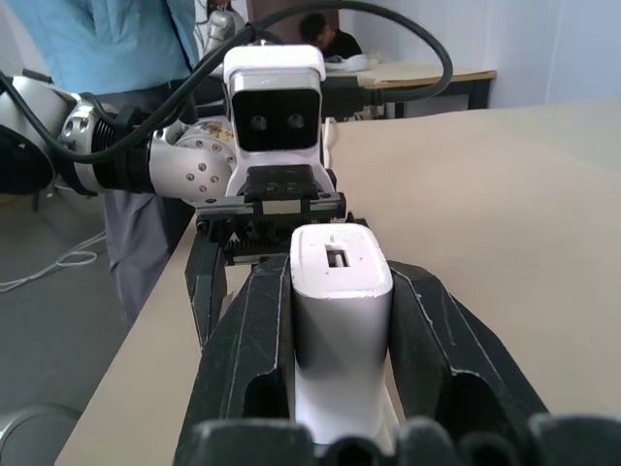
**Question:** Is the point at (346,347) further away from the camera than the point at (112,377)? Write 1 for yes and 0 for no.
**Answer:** 0

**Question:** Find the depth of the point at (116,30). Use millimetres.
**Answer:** Around 796 mm

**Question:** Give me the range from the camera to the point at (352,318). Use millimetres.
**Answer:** Around 80 mm

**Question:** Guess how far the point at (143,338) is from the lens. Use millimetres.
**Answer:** Around 196 mm

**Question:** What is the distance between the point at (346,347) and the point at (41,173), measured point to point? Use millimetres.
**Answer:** Around 255 mm

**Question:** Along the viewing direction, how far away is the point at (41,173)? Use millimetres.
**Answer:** Around 249 mm

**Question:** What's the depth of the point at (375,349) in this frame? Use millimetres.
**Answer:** Around 84 mm

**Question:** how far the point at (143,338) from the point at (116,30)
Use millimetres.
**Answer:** Around 829 mm

